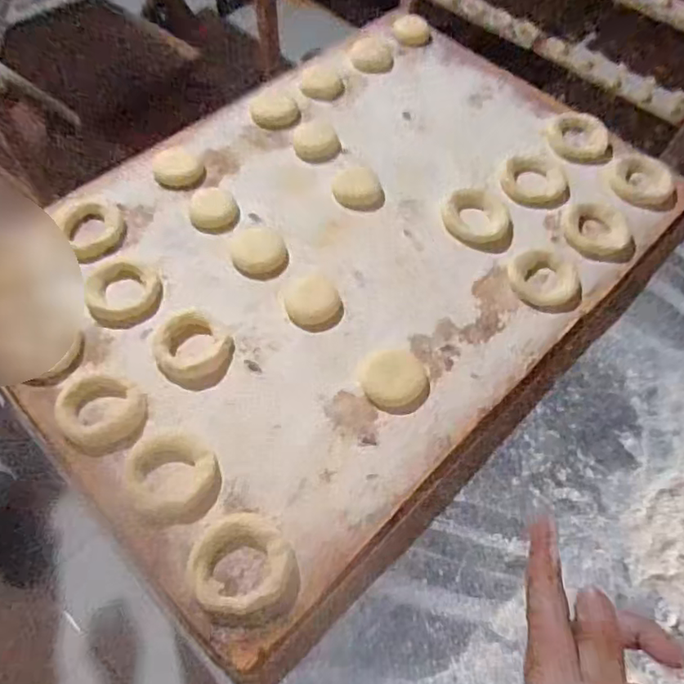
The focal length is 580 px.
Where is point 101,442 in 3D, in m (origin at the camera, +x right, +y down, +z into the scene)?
(-0.176, 0.074, 0.429)

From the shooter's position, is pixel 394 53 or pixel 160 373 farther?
pixel 394 53

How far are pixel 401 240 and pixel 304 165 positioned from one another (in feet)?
0.443

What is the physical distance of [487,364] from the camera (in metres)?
0.470

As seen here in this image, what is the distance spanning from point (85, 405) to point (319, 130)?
0.357m

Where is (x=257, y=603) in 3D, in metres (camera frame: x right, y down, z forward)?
(-0.054, 0.165, 0.367)

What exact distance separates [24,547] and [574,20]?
1.837 m

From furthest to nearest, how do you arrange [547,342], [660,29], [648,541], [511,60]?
1. [511,60]
2. [660,29]
3. [547,342]
4. [648,541]

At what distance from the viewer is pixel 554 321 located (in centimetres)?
49.6

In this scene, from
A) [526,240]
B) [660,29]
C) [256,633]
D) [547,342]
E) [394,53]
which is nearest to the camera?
[256,633]

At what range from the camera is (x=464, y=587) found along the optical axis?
404 millimetres

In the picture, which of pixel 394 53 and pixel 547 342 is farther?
pixel 394 53

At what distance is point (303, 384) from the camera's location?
1.526 ft

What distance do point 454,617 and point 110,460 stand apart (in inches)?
10.51

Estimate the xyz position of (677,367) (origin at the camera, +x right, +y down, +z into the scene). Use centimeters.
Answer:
(29.3, 2.2, 50.4)

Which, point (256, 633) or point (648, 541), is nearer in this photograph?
point (256, 633)

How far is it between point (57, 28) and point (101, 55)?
0.388 feet

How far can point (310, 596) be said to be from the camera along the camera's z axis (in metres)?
0.380

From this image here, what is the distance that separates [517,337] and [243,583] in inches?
11.22

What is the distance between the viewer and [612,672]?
25.2cm

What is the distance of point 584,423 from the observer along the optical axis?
47.2 cm

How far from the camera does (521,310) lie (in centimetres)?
50.0

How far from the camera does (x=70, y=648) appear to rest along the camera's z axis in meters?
1.164
